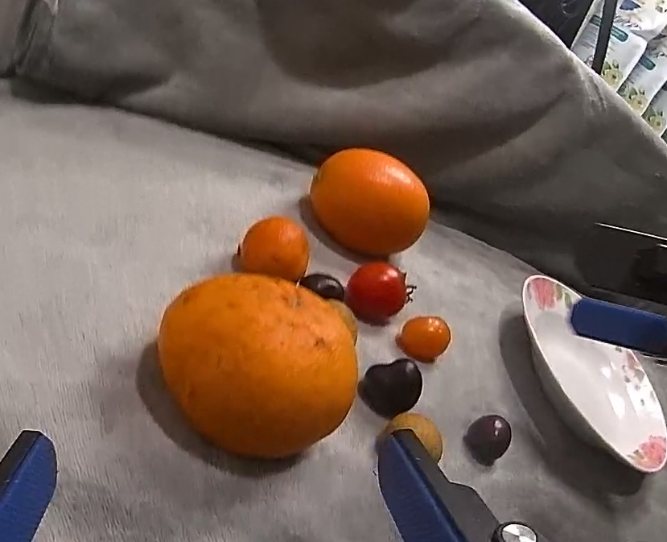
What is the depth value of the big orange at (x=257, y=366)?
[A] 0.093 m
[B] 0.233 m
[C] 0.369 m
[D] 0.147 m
[D] 0.147 m

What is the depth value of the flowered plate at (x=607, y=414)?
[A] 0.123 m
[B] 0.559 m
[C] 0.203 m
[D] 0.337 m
[D] 0.337 m

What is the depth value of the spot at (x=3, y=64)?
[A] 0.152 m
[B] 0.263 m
[B] 0.263 m

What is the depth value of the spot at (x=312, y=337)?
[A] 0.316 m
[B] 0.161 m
[B] 0.161 m

